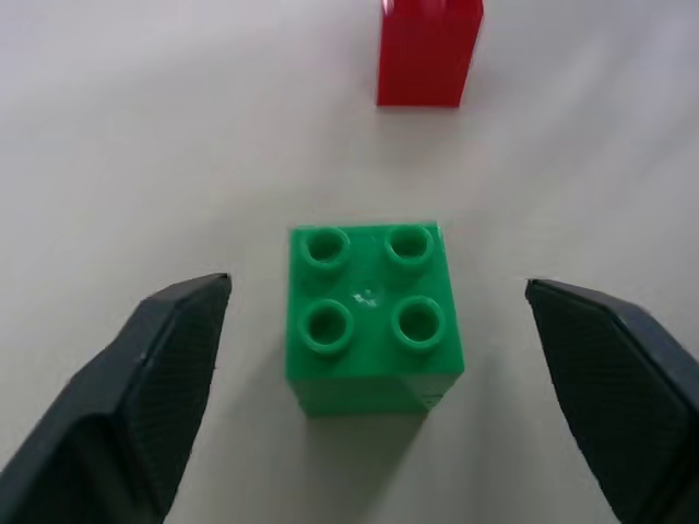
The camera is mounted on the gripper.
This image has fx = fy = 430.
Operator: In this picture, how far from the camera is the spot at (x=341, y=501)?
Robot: 4 inches.
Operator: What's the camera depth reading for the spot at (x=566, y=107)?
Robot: 6 inches.
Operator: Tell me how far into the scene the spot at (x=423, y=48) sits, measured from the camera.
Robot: 6 inches.
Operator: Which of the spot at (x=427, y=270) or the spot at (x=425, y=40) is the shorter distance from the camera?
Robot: The spot at (x=427, y=270).
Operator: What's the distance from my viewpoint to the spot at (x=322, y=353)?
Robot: 3 inches.
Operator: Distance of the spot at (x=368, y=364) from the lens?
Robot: 3 inches.
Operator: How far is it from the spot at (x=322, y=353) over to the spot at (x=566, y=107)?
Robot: 5 inches.
